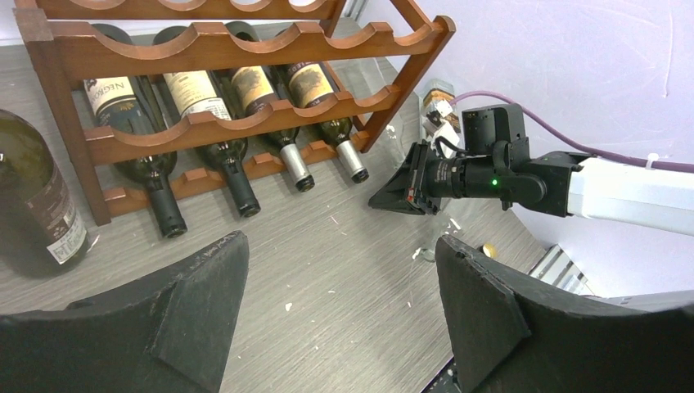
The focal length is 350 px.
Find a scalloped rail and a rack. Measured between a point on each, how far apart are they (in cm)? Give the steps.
Scalloped rail: pixel (116, 146), depth ≈ 33.4 cm
Rack: pixel (73, 53), depth ≈ 23.9 cm
Gap across the image ≈ 5.9 cm
Depth gap = 33.4 - 23.9 = 9.5 cm
Total distance = sqrt(gap across the image^2 + depth gap^2) = sqrt(5.9^2 + 9.5^2) = 11.2 cm
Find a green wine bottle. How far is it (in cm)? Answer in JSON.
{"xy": [259, 89], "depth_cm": 51.8}
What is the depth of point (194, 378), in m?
0.098
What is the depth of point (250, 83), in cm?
52.1
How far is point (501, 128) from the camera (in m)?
0.426
